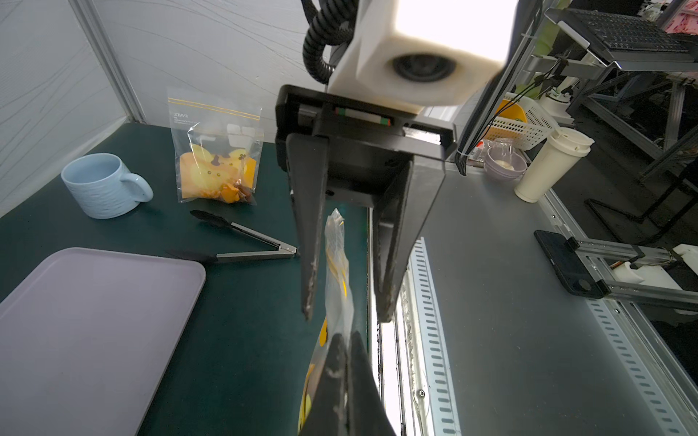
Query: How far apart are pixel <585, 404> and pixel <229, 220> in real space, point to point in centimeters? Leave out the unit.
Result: 68.7
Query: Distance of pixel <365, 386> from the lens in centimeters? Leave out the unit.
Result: 6.8
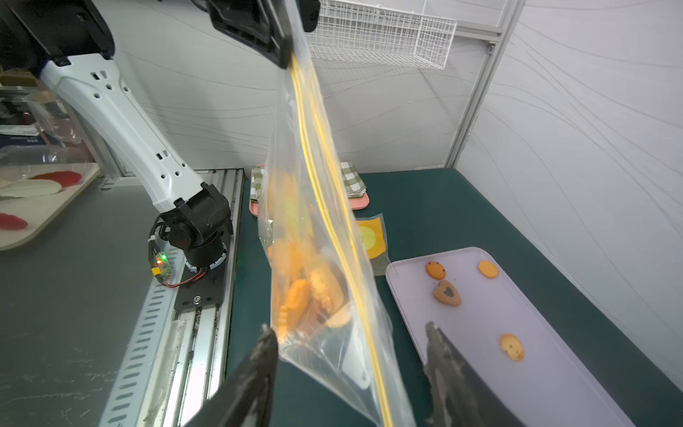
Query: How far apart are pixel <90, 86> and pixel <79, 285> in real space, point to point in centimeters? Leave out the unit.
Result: 31.6
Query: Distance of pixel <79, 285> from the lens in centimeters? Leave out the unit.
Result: 40.0
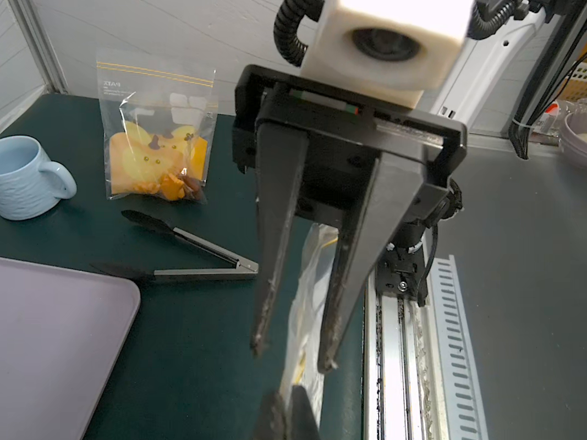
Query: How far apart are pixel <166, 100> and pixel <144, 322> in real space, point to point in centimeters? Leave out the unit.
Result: 30.4
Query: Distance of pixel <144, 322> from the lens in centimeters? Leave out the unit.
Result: 47.8
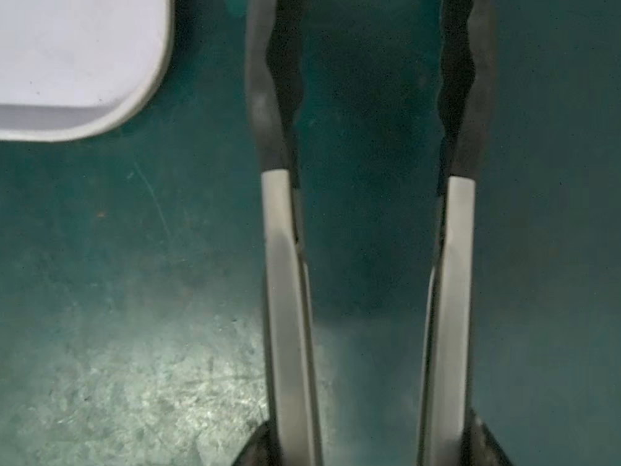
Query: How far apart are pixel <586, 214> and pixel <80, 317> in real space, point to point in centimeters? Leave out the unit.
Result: 18.4
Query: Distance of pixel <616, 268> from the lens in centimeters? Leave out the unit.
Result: 14.4
